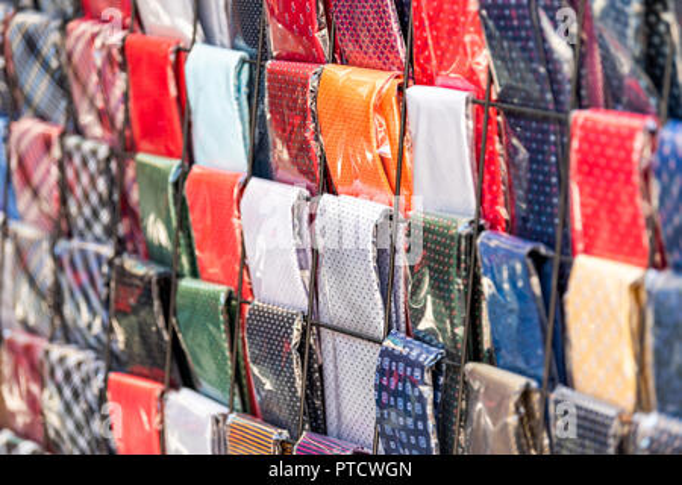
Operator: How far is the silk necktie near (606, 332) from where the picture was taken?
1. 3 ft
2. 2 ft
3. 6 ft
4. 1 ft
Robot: 3. 6 ft
